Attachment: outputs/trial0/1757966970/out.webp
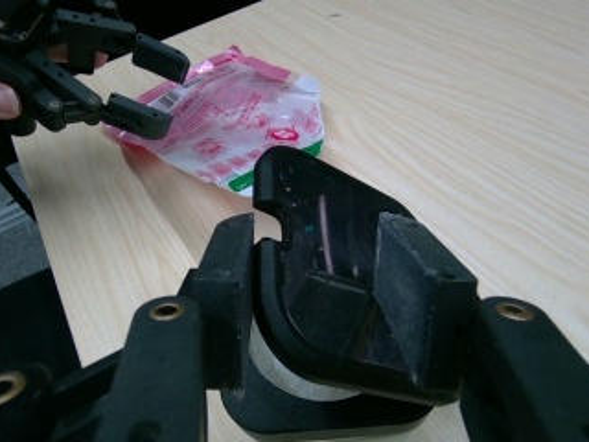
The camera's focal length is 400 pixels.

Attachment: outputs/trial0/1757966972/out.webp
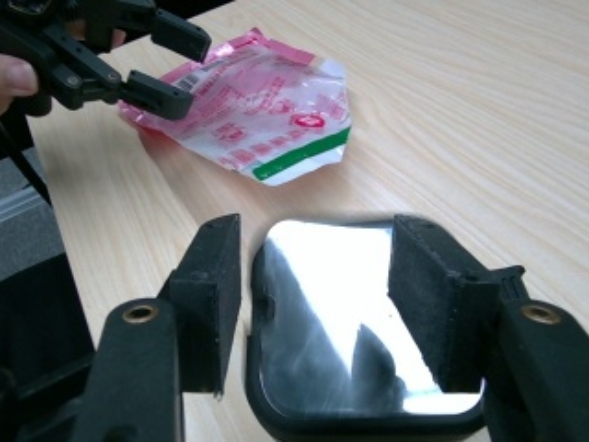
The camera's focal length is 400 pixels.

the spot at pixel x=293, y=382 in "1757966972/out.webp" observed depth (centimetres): 12.1
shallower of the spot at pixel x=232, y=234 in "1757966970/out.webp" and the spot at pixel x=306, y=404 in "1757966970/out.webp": spot at pixel x=232, y=234 in "1757966970/out.webp"
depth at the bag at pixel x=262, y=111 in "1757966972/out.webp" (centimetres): 30.0
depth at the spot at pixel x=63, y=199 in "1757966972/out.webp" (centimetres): 29.9
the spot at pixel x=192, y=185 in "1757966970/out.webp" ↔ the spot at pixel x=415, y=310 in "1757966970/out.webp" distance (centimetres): 25.7
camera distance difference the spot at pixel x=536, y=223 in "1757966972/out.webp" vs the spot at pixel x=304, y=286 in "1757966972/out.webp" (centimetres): 10.5
